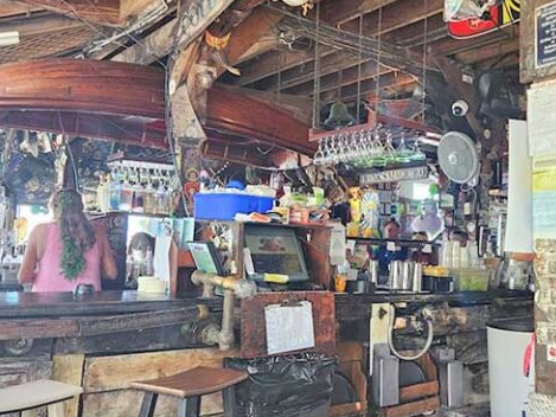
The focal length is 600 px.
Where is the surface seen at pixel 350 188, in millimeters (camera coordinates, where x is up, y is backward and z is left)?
(250, -7528, -925)

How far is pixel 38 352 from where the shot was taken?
8.90ft

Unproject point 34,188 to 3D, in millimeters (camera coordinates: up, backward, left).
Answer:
(268, -8264, 3203)

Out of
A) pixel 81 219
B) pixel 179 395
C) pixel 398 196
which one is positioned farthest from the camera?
pixel 398 196

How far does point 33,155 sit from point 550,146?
6.72m

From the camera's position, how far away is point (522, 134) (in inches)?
87.8

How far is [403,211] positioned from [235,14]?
16.0 ft

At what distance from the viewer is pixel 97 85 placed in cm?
469

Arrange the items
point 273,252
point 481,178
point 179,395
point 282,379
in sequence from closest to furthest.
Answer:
1. point 179,395
2. point 282,379
3. point 273,252
4. point 481,178

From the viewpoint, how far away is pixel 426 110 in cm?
523

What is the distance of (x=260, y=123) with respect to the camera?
209 inches

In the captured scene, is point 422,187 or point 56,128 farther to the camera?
point 422,187

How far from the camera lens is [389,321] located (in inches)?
144

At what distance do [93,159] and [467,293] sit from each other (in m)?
4.92

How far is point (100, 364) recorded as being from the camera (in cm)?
283

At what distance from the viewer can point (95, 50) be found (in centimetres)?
529

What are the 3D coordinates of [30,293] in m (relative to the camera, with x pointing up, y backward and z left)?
(-0.48, -3.59, 1.41)

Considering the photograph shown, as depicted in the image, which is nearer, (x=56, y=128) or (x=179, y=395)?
(x=179, y=395)

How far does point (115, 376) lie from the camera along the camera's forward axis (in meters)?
2.87

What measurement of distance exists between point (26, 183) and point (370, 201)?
14.5 ft

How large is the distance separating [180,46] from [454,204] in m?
3.35

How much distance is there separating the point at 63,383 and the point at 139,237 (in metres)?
4.01

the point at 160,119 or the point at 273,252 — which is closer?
the point at 273,252
